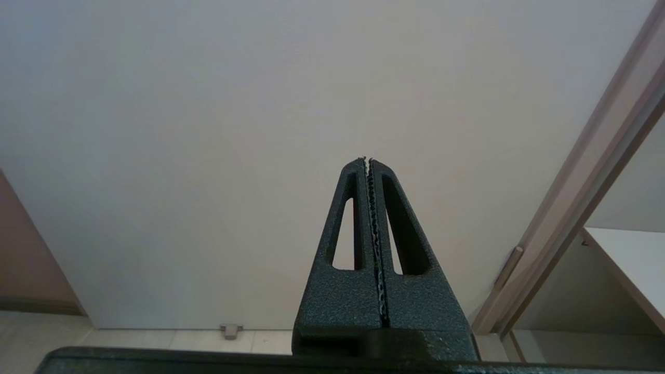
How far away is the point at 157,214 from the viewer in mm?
584

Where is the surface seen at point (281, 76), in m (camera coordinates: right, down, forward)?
(-0.070, -0.150, 0.446)

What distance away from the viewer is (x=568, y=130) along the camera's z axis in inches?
19.58

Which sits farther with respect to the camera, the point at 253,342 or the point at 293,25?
the point at 253,342

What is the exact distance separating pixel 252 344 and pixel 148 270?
11.45 inches

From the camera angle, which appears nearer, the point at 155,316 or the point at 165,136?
the point at 165,136

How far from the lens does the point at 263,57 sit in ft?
1.42

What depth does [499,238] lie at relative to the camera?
0.63 metres

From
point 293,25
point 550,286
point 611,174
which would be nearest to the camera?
point 293,25

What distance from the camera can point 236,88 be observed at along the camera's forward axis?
45.5 centimetres

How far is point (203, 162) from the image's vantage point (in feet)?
1.72

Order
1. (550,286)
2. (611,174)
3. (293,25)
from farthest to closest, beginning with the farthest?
1. (550,286)
2. (611,174)
3. (293,25)

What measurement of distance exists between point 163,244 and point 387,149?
17.69 inches

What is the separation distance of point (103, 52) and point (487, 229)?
659mm

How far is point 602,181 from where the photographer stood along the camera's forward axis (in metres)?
0.53

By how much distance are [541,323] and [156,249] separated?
84.4 cm

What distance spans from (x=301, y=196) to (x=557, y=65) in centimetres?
41.3

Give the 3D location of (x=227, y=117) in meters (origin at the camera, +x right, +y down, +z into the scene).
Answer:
(-0.153, -0.103, 0.479)

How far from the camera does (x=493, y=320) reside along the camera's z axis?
2.564 ft

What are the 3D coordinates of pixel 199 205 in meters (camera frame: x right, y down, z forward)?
(-0.231, 0.029, 0.574)

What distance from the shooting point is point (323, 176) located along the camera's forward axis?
0.54 metres

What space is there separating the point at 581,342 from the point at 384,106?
0.75m

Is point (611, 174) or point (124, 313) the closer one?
point (611, 174)
